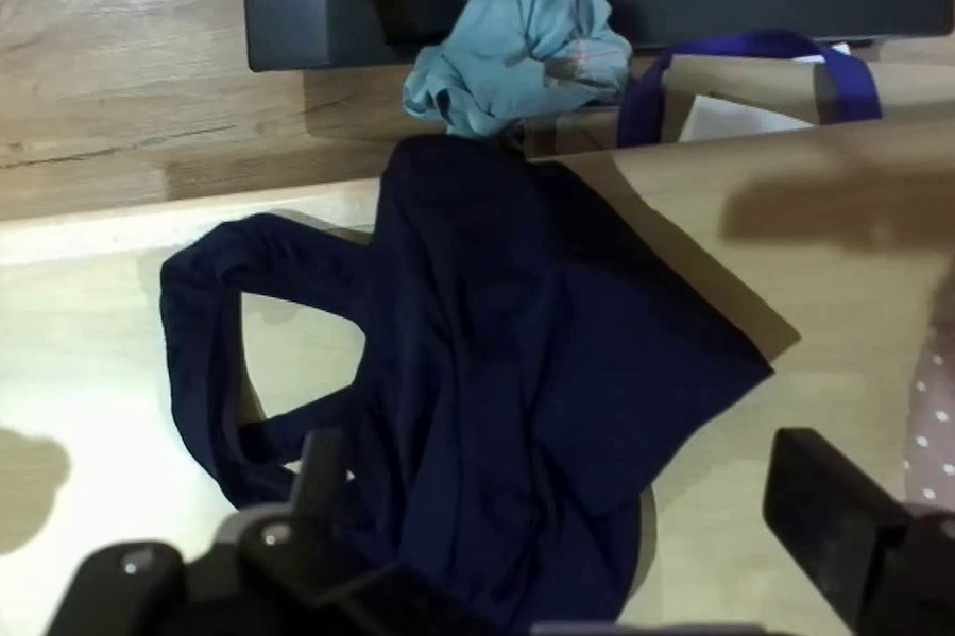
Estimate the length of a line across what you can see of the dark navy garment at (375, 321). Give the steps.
Real size ≈ 24.8 cm
Edge pixels: (220, 224), (645, 490)
Apparent size = sqrt((645 - 220)^2 + (490 - 224)^2) = 501 px
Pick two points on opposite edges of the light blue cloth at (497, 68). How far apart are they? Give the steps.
Real size ≈ 19.5 cm
Edge pixels: (412, 68), (629, 68)
Apparent size = 629 - 412 = 217 px
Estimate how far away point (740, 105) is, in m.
0.60
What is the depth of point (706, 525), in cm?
40.4
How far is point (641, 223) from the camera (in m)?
0.40
